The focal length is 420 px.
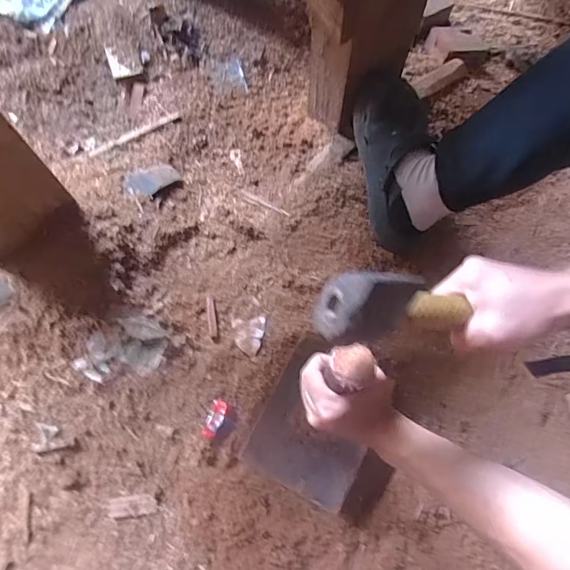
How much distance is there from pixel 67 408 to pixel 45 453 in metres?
0.064

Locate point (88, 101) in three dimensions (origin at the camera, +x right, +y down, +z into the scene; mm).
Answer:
(-373, -350, 793)

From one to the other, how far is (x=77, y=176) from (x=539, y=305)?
659mm

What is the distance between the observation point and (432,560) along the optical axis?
0.542m

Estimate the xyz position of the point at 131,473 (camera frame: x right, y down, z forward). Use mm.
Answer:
(-206, 253, 567)

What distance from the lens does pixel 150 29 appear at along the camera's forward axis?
79.4 cm

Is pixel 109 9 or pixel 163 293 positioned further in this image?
pixel 109 9

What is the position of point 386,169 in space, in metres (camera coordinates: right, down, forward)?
(0.139, -0.158, 0.579)

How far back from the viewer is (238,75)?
81.5cm

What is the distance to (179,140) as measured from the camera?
2.368ft

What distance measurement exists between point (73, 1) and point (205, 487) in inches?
36.78

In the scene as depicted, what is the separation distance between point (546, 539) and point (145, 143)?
730mm

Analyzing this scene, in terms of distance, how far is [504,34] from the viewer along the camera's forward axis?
0.845 m

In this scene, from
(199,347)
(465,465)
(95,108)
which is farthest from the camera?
(95,108)

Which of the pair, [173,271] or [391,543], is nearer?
[391,543]

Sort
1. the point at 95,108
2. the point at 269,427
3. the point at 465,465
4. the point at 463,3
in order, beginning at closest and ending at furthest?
the point at 465,465
the point at 269,427
the point at 95,108
the point at 463,3

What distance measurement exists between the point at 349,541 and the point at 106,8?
0.993 meters

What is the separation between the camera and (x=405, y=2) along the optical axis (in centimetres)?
57.3

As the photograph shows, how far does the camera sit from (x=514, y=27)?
853 millimetres

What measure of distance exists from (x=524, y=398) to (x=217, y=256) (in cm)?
49.3

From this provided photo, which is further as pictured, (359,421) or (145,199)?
(145,199)

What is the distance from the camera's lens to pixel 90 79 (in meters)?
0.807

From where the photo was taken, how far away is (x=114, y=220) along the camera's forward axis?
624 millimetres
